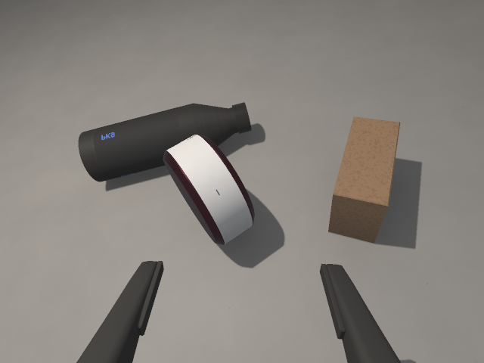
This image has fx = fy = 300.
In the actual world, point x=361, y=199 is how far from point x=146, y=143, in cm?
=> about 19.5 centimetres
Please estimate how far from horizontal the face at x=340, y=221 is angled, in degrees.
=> about 90 degrees
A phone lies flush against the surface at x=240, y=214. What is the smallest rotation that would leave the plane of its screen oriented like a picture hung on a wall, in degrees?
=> about 13 degrees
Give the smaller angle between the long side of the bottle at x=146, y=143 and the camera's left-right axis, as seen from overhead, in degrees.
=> about 11 degrees
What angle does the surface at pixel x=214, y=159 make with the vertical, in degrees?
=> about 73 degrees
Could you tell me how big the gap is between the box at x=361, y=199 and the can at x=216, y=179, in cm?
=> about 5.5 centimetres
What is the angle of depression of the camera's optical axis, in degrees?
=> about 51 degrees
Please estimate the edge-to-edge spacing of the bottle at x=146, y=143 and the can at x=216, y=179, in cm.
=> about 2.4 centimetres
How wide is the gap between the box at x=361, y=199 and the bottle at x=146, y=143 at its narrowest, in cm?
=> about 9.5 centimetres
